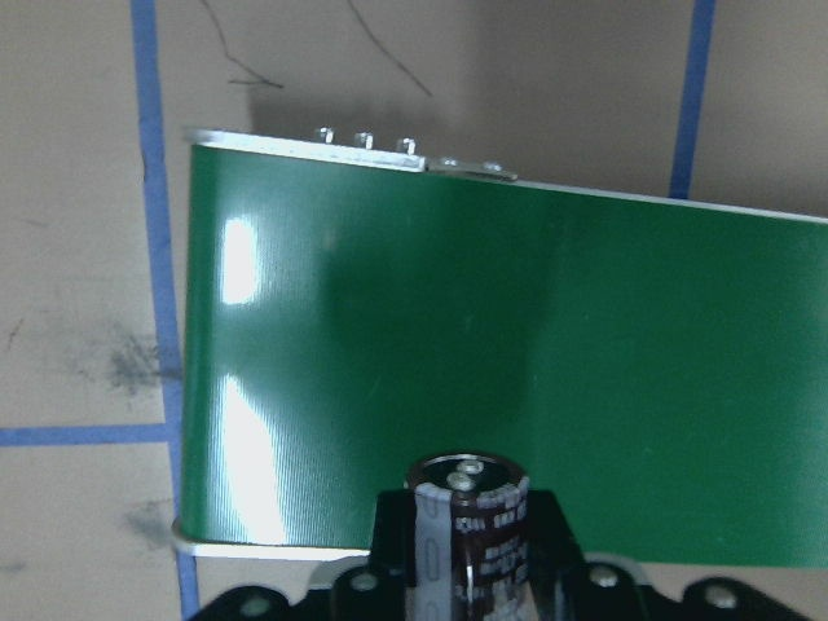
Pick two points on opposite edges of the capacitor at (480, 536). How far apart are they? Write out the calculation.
Actual span ≈ 2.7 cm
Edge pixels: (413, 536), (525, 536)
Span in the image = 525 - 413 = 112 px
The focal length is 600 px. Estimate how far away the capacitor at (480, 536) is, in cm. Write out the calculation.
Depth = focal length * actual span / span in the image = 600 * 2.7 / 112 = 14.5 cm
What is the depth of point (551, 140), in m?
0.276
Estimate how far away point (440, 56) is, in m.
0.262
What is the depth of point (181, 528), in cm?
23.7
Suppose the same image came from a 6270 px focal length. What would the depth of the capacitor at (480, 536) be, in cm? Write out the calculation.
Depth = focal length * actual span / span in the image = 6270 * 2.7 / 112 = 151.2 cm
